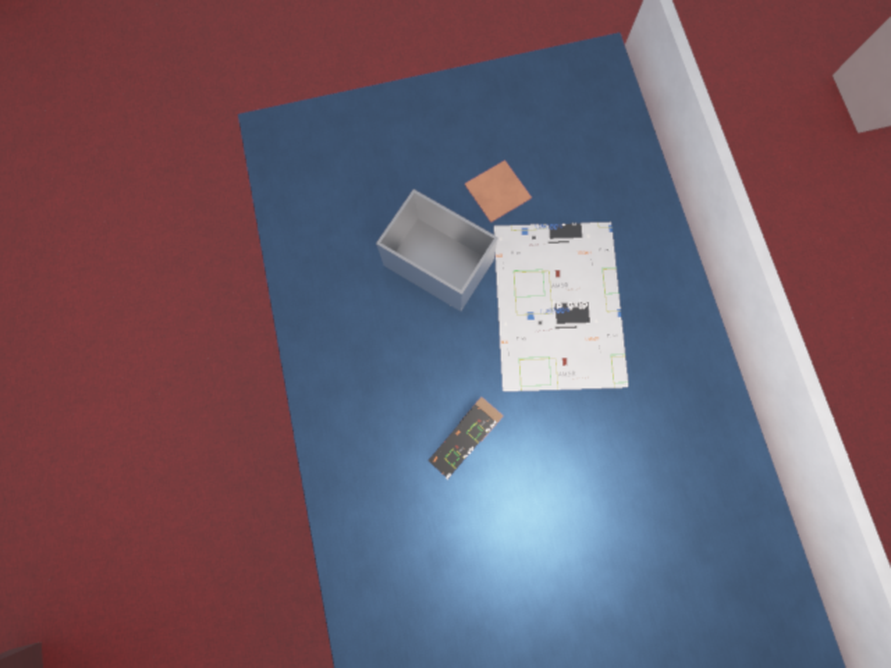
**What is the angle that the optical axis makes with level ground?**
77°

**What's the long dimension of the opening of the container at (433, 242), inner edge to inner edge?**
15.1 cm

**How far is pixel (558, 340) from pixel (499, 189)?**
29.5 cm

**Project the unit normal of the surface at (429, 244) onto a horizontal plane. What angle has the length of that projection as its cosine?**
90°

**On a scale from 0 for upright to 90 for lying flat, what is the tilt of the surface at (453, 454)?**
80°

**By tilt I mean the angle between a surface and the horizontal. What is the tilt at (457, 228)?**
90°

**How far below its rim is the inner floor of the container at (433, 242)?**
10.0 cm

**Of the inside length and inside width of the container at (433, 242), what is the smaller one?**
10.1 cm

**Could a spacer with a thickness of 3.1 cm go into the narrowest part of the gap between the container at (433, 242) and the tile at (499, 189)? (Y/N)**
Y

